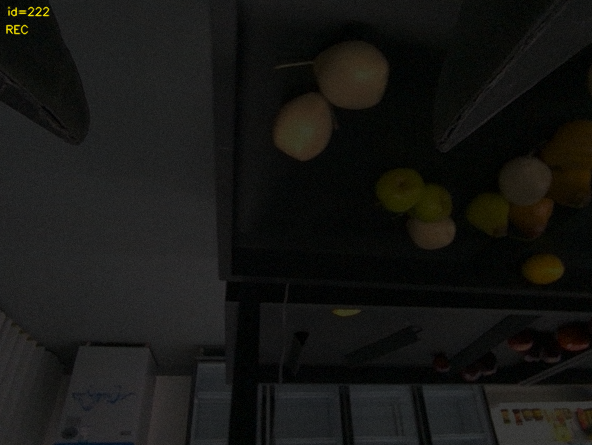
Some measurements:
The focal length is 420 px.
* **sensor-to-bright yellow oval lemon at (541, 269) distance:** 93.5 cm.
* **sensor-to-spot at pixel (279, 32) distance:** 49.9 cm.
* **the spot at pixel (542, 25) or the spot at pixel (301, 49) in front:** The spot at pixel (542, 25).
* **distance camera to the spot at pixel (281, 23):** 49.2 cm.
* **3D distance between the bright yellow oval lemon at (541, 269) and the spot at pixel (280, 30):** 79.3 cm.
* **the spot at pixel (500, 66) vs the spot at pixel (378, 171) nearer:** The spot at pixel (500, 66).
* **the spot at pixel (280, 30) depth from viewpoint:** 49.7 cm.
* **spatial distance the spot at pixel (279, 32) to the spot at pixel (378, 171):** 30.3 cm.
